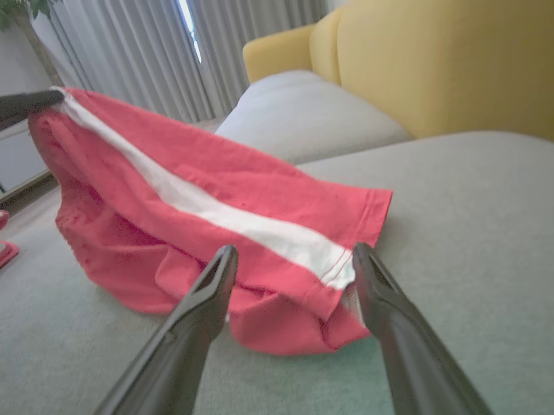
* **true distance the point at x=147, y=93 to the point at x=167, y=90:** 9.8 in.
* **depth of the point at x=225, y=238:** 7.9 in.
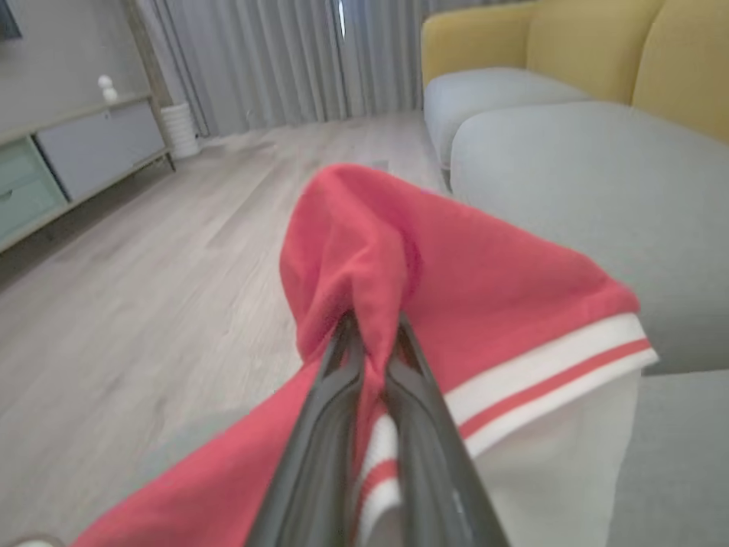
* **true distance the point at x=101, y=138 to the point at x=386, y=23:** 87.8 in.
* **depth of the point at x=101, y=138:** 76.5 in.
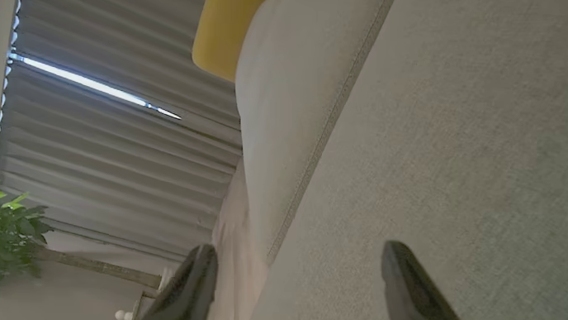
* **true distance the point at x=103, y=46 to the point at x=20, y=203:** 57.0 in.
* **depth of the point at x=186, y=136:** 150.8 in.
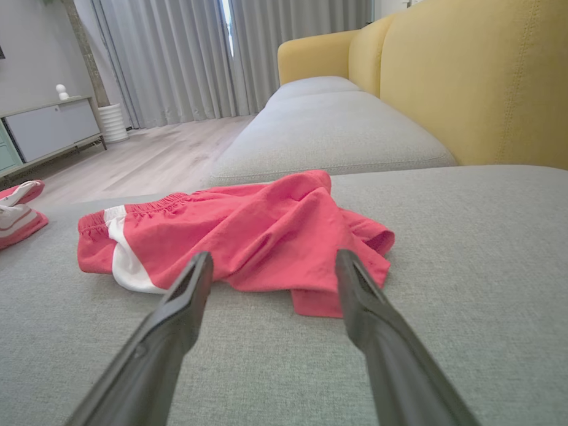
* **true distance the point at x=276, y=113 to the point at x=290, y=318:** 39.6 in.
* **depth of the point at x=122, y=70:** 141.2 in.
